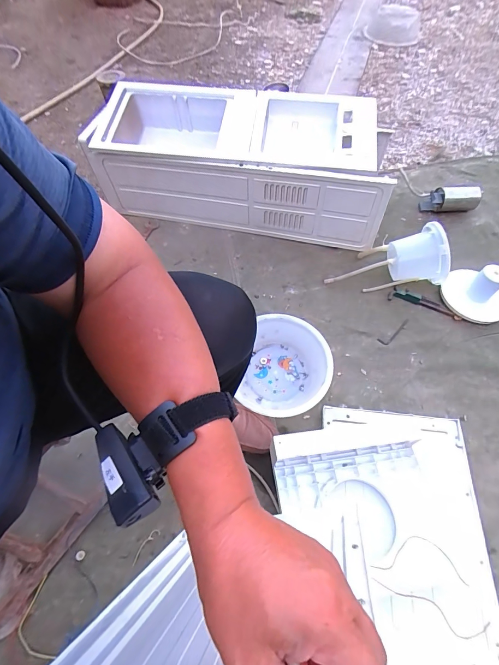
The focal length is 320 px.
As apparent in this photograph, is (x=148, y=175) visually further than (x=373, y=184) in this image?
Yes

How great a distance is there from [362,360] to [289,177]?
21.14 inches

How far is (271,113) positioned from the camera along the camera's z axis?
3.517ft

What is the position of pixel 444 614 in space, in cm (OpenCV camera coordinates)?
(31.9, 46.3, 53.2)

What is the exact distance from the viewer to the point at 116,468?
24.0 centimetres

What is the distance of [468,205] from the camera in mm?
1031

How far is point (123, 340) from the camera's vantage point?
24.6 cm

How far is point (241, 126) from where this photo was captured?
1.20 meters

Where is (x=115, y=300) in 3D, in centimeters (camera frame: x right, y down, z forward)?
(-10.1, -2.4, 24.5)

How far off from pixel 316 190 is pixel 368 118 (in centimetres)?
22.4

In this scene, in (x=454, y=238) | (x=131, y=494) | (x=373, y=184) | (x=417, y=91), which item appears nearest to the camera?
(x=131, y=494)

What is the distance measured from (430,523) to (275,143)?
1.21m

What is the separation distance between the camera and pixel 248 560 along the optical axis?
7.61 inches

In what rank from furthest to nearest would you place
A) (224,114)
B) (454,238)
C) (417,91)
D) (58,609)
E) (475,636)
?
(417,91) > (224,114) > (454,238) > (58,609) > (475,636)

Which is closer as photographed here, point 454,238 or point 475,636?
point 475,636

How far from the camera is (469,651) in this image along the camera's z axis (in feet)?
1.71

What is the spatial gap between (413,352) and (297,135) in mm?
781

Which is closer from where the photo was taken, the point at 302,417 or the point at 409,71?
the point at 302,417

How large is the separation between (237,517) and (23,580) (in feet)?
2.07

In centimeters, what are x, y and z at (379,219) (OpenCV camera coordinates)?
(36.1, -31.4, 90.1)

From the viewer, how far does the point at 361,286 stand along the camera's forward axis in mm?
931

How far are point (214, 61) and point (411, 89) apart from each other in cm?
130.6

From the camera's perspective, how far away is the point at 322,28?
1.89 metres
